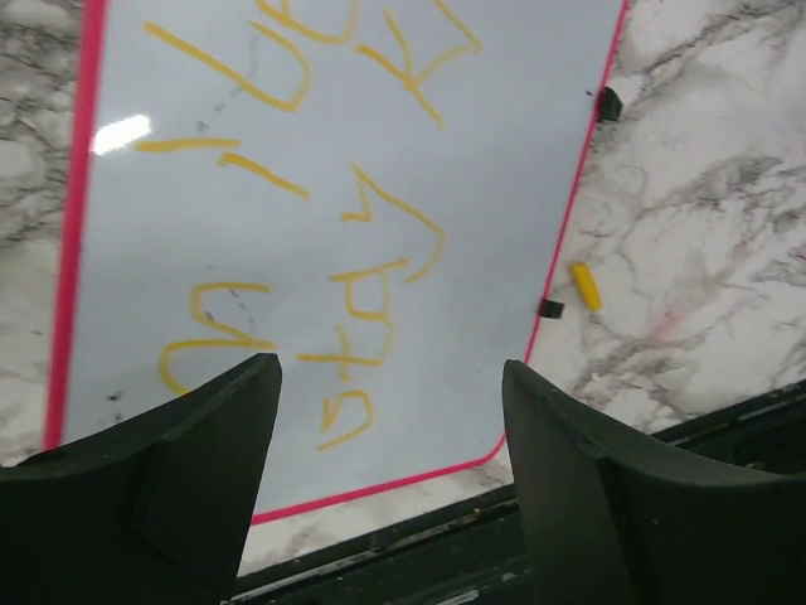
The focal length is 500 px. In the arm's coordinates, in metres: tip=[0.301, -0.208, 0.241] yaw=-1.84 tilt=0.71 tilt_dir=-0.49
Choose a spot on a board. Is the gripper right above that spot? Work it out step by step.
Board: pixel (331, 183)
Where the gripper would land: (354, 307)
Error right in the image ≈ -0.010 m
Error up in the image ≈ 0.060 m
Image right, in the arm's axes = (cos(yaw), sin(yaw)) = (cos(-1.84), sin(-1.84)) = (-0.266, -0.964)
Image up, in the arm's axes = (-sin(yaw), cos(yaw)) = (0.964, -0.266)
Move = error right × image right + error up × image up = -0.010 × (-0.266, -0.964) + 0.060 × (0.964, -0.266) = (0.060, -0.006) m
New position = tip + move = (0.301, -0.208) + (0.060, -0.006) = (0.361, -0.214) m
Distance to move = √(0.060² + (-0.006)²) = 0.060 m
Lined up (within 0.02 m)? 0.060 ≥ 0.02, so no
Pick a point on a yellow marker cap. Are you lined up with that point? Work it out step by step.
Yellow marker cap: pixel (581, 271)
Where the gripper would land: (354, 307)
Error right in the image ≈ 0.188 m
Error up in the image ≈ 0.003 m
Image right, in the arm's axes = (cos(yaw), sin(yaw)) = (cos(-1.84), sin(-1.84)) = (-0.266, -0.964)
Image up, in the arm's axes = (-sin(yaw), cos(yaw)) = (0.964, -0.266)
Move = error right × image right + error up × image up = 0.188 × (-0.266, -0.964) + 0.003 × (0.964, -0.266) = (-0.047, -0.182) m
New position = tip + move = (0.301, -0.208) + (-0.047, -0.182) = (0.254, -0.390) m
Distance to move = √((-0.047)² + (-0.182)²) = 0.188 m
Lined up (within 0.02 m)? 0.188 ≥ 0.02, so no
